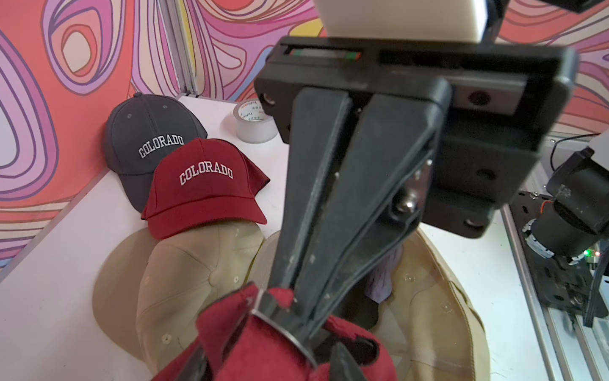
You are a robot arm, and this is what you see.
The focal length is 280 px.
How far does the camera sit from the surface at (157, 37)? 65.4 centimetres.
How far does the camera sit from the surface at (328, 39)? 11.8 centimetres.
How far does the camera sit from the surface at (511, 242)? 46.9 centimetres.
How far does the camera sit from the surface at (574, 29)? 56.3 centimetres.
